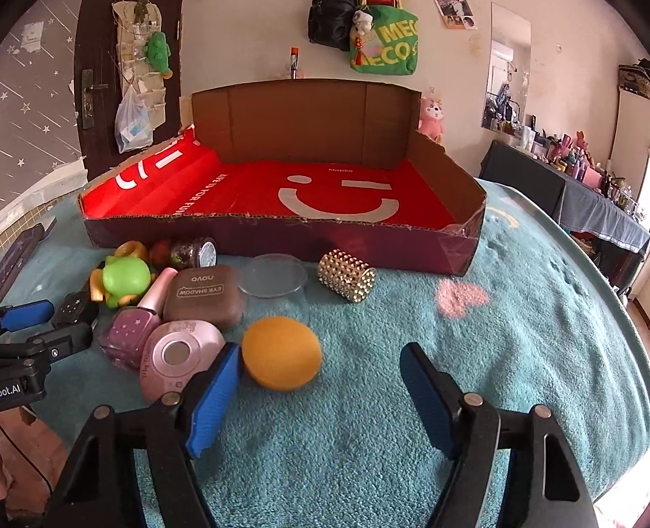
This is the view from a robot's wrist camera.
Q1. Given 70 mm, is the fuzzy teal blanket located at (363,409) nearer the camera than that? Answer yes or no.
A1. no

Q2. camera to the surface at (223,151) distance pls
Reply in plain English.
A2. It's roughly 389 mm from the lens.

Q3. The orange ball located at (281,353) is how far from the camera? Reply in plain English.
A3. Looks like 106 mm.

Q4. Give me the range from the camera to the surface at (199,253). Reply in plain English.
A4. It's 167 mm away.

Q5. How far off is the surface at (319,373) from whoever took this picture? Reply in plain English.
A5. Roughly 124 mm from the viewpoint.

Q6. quick check: the surface at (310,262) or the surface at (341,375) closer to cam? Reply in plain English.
A6. the surface at (341,375)

Q7. distance from camera to the surface at (396,460)? Reply in plain English.
A7. 87 mm.

